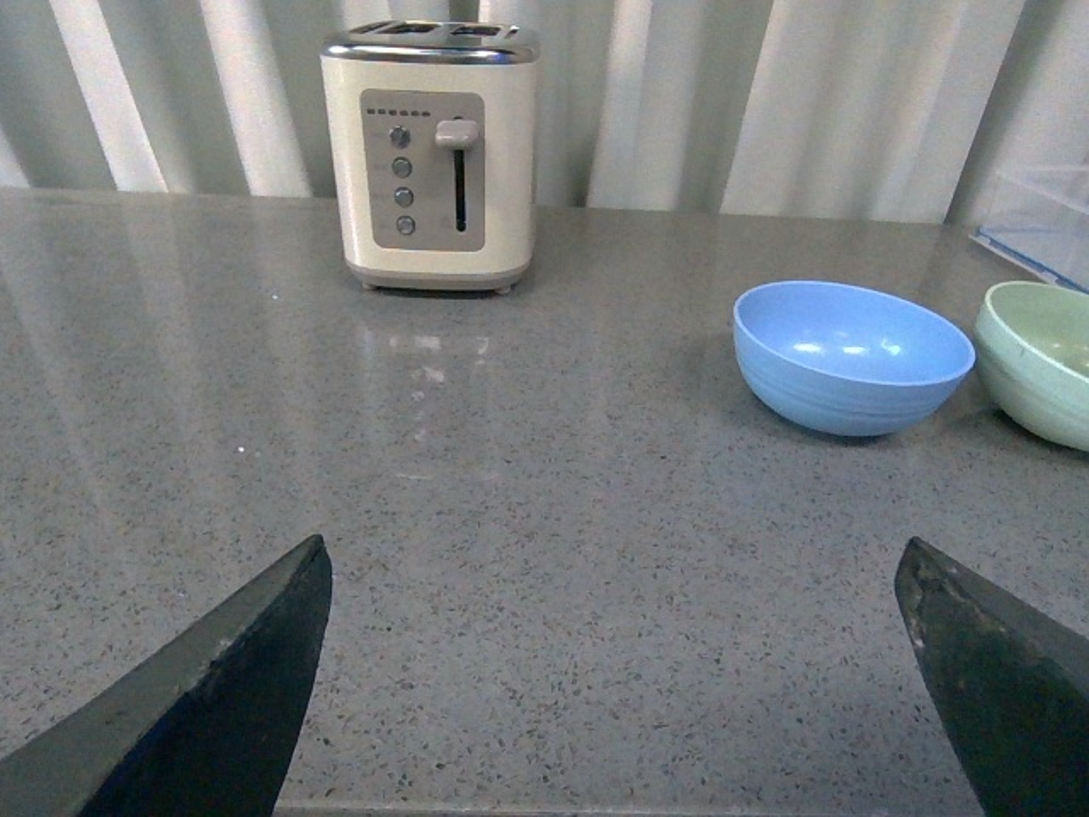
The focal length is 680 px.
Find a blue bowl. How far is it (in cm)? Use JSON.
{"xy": [853, 361], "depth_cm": 43.9}
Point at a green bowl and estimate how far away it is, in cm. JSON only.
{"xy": [1030, 324], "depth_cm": 45.2}
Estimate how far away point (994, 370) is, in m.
0.386
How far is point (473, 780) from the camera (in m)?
0.221
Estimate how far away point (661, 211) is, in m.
0.779
